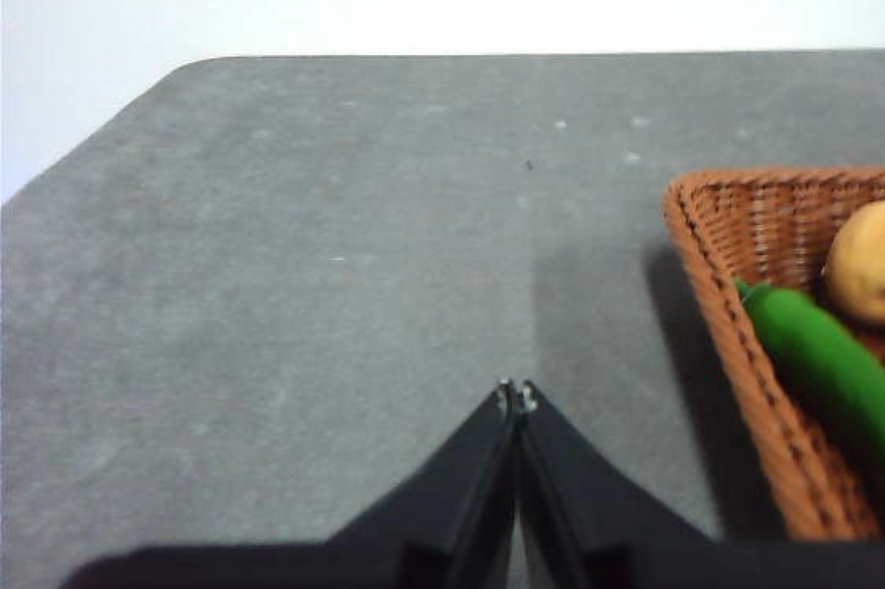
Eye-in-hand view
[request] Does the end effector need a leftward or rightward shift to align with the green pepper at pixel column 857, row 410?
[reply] I'd say right.
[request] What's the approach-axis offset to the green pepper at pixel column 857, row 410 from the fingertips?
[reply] Roughly 105mm ahead of the tips.
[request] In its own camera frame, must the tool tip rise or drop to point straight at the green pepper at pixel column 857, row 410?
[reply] Down, as the camera sees it.
